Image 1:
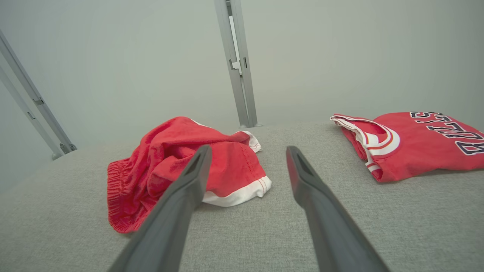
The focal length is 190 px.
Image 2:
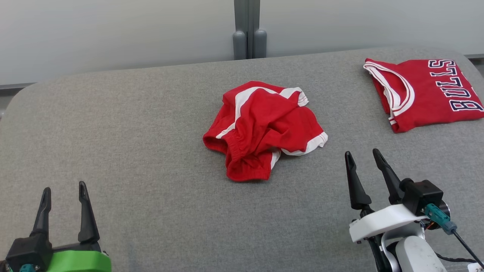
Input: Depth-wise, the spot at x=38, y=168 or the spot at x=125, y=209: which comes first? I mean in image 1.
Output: The spot at x=125, y=209
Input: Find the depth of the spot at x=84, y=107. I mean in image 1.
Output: 85.8 cm
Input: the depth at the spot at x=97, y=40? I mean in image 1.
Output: 69.7 cm
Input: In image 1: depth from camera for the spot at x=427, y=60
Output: 57.2 cm
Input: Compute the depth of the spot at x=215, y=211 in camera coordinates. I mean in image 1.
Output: 24.4 cm
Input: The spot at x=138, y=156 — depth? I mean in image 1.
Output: 23.6 cm
